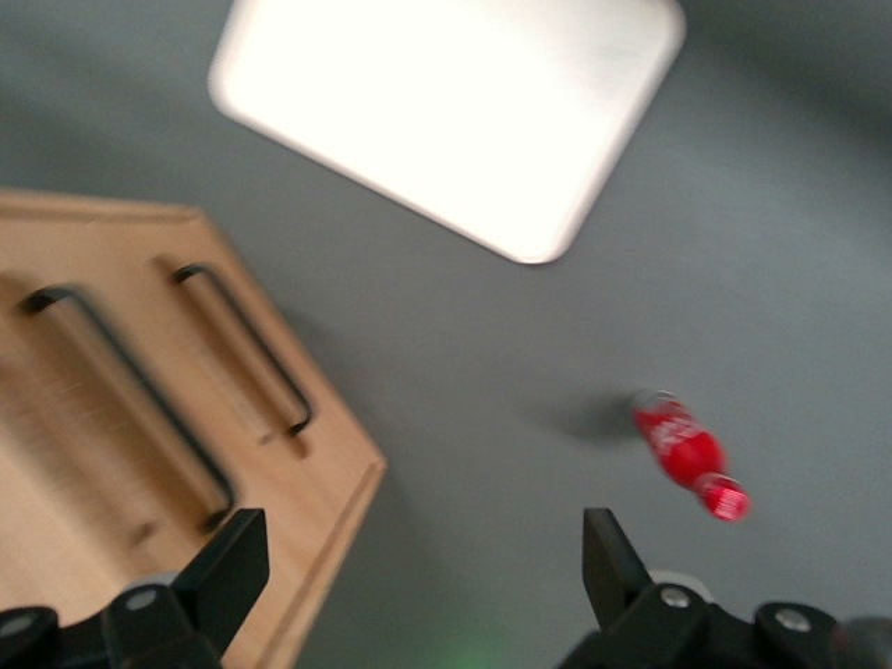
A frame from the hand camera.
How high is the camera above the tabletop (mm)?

approximately 558 millimeters

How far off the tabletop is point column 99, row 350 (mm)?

approximately 273 millimeters

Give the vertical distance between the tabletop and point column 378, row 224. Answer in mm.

approximately 0 millimeters

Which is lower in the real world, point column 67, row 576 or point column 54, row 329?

point column 54, row 329

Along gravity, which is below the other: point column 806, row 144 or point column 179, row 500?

point column 806, row 144

